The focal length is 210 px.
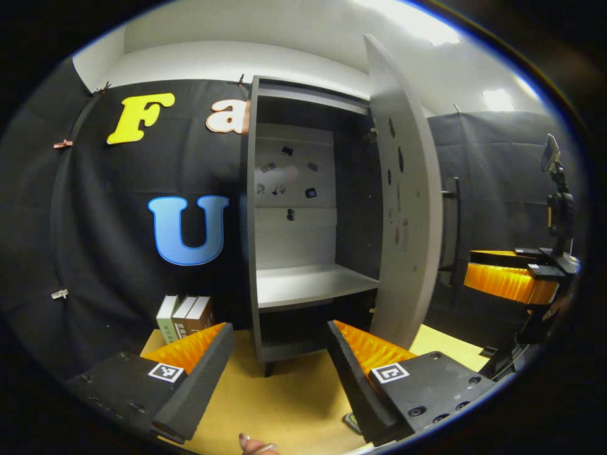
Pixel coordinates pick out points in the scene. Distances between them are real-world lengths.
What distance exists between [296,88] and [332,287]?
0.63 meters

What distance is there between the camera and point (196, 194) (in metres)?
0.67

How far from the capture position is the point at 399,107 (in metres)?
0.39

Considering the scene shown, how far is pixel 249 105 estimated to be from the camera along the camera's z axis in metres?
0.37

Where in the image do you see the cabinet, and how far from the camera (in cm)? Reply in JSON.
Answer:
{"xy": [293, 252], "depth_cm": 73.7}

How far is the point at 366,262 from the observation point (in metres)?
0.62

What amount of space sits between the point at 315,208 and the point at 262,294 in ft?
1.43

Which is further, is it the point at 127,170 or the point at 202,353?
the point at 127,170

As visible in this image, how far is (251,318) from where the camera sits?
0.41m

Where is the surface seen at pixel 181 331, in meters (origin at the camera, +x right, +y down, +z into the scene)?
(-0.284, 0.287, 0.360)

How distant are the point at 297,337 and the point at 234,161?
0.74 m

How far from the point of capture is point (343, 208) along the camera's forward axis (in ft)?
2.46

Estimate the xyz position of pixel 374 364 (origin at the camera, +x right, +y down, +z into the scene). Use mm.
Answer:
(42, 83, 81)

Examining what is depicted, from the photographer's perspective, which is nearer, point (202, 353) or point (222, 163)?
point (202, 353)

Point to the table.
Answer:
(282, 404)

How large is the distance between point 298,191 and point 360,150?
0.28 meters

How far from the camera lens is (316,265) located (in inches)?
29.95

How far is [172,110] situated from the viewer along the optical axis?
0.57 meters

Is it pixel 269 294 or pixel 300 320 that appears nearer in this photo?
pixel 269 294
